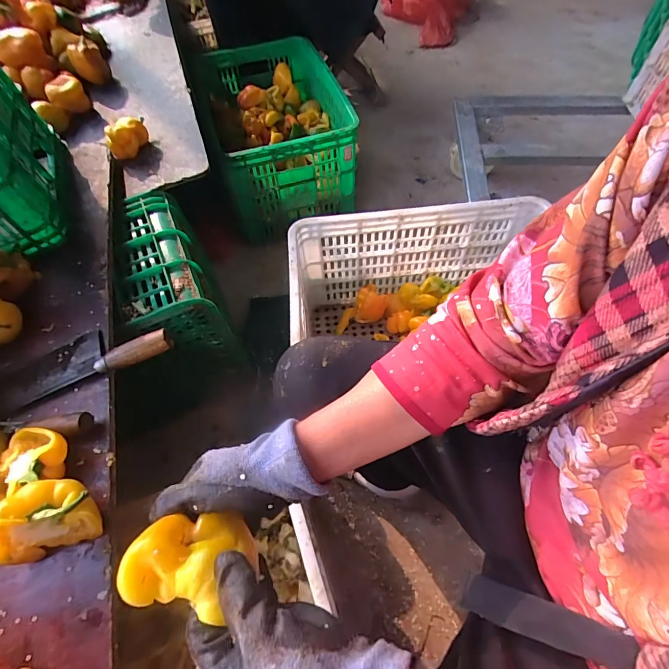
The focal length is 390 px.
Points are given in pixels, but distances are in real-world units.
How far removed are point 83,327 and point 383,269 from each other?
632 millimetres

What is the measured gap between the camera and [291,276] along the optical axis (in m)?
0.716

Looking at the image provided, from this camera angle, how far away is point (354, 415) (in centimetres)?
32.6

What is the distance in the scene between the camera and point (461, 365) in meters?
0.317

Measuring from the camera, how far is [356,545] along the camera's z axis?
0.746 m

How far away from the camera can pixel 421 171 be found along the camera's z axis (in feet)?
4.589

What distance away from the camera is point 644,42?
145.3 cm

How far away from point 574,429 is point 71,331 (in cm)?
62.6

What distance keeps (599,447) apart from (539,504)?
147mm

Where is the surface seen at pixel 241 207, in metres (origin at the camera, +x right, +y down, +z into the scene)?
(-0.252, -0.346, 1.064)

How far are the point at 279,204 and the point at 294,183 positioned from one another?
0.073 m

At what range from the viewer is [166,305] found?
2.018ft

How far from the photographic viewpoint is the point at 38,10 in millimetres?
825

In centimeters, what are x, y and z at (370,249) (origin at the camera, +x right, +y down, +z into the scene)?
(8.2, -19.3, 88.8)

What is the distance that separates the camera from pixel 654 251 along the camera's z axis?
18.3 centimetres

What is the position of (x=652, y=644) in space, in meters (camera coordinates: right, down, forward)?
(0.173, 0.169, 0.213)

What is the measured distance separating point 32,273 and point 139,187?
263mm

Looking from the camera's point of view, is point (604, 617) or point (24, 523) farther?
point (24, 523)

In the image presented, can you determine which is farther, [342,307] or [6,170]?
[342,307]

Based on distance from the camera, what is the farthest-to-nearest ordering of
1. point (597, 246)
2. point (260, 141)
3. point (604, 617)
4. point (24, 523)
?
point (260, 141)
point (24, 523)
point (604, 617)
point (597, 246)

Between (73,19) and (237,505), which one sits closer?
(237,505)

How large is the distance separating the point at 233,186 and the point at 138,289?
48.3 cm

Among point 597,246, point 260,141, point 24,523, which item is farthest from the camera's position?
point 260,141
